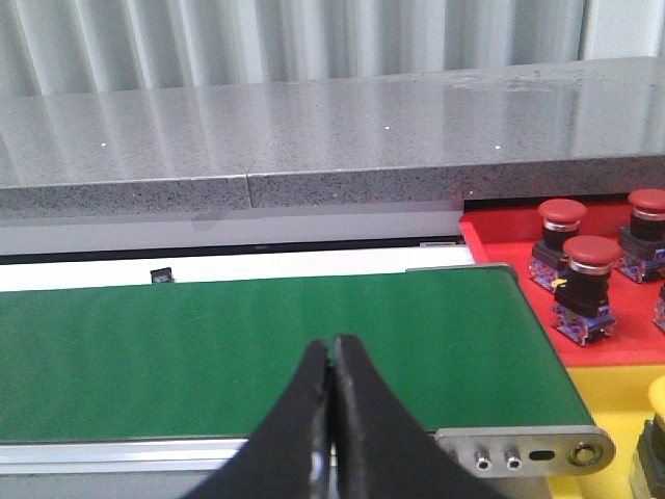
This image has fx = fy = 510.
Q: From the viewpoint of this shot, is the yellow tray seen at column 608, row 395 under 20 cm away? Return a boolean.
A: False
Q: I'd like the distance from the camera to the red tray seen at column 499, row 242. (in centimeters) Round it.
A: 56 cm
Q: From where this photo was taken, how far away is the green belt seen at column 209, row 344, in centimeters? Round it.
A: 32 cm
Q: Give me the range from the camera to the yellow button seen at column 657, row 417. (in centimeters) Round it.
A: 24 cm
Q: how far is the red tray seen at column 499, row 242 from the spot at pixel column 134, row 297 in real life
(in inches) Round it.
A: 15 in
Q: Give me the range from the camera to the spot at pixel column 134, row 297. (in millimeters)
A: 375 mm
